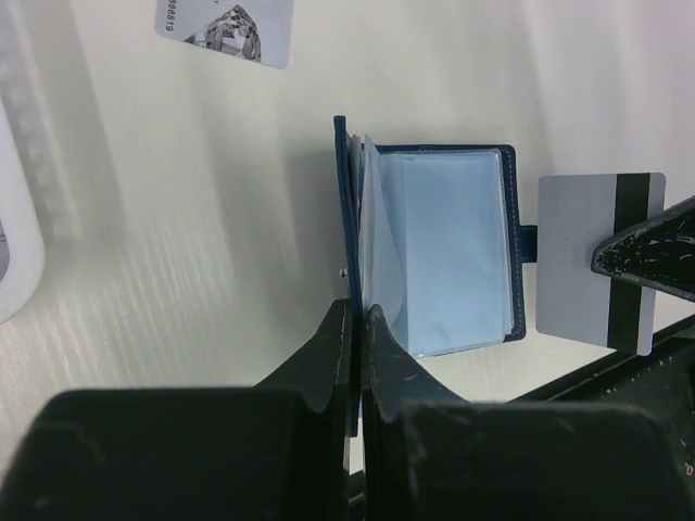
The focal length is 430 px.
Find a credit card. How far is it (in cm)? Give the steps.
Pixel: (247, 29)
Opposite edges: (160, 34), (290, 34)
Size in the image = 290 - 160 = 130 px
Actual size ≈ 5.4 cm
Distance from the camera = focal length * actual size / size in the image = 430 * 5.4 / 130 = 17.9 cm
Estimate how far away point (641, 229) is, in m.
0.181
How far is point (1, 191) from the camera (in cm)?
11.3
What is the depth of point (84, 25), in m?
0.155
